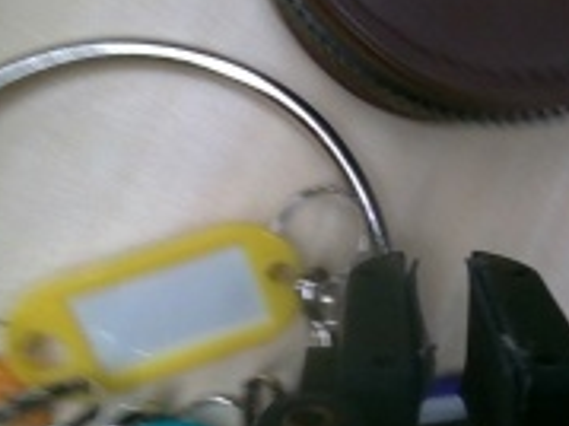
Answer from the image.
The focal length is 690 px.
### Depth ordering question: the surface at (287,7) in front of the surface at (465,74) relative to the camera?
no

### Q: distance between the surface at (341,122) and the surface at (93,335)?
55 mm

### How far is the surface at (93,335) from where the picture was taken?
118 mm

